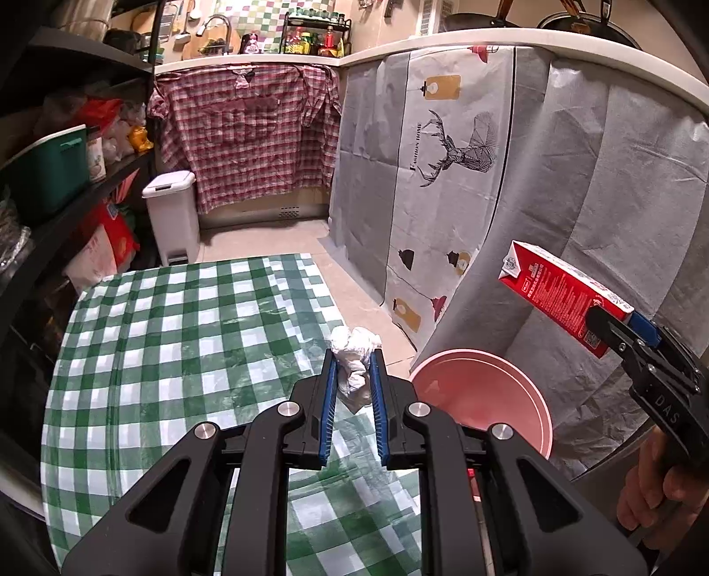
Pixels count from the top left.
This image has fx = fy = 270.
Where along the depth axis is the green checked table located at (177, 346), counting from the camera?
30.4 cm
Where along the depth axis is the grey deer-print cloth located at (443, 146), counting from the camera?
51.1 cm
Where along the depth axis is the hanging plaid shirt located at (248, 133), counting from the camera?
94.0 cm
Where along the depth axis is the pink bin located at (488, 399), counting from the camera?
42.8 cm
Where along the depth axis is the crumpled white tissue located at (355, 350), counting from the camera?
11.1 cm
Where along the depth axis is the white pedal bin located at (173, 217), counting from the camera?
82.3 cm
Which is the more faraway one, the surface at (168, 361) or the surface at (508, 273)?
The surface at (168, 361)
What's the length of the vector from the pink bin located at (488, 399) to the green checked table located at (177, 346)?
51.2 cm
